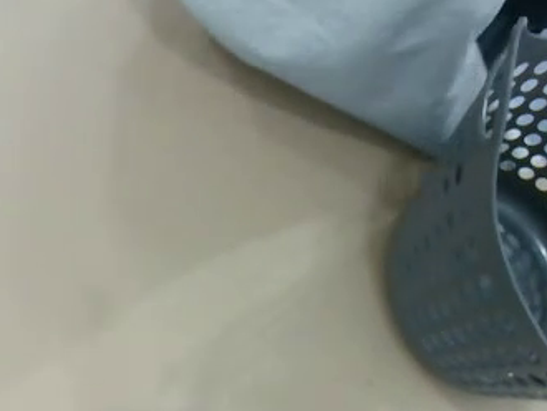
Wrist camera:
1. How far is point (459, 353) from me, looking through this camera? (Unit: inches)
Roughly 15.4 inches.
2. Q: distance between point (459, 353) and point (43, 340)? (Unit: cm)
Roughly 30.2 centimetres.
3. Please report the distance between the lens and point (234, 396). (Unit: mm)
Roughly 431 millimetres.
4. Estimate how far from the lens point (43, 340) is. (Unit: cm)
Roughly 41.7 centimetres.
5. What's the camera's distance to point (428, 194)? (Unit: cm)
Roughly 40.6 centimetres.
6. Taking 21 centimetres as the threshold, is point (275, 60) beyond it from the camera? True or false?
True.
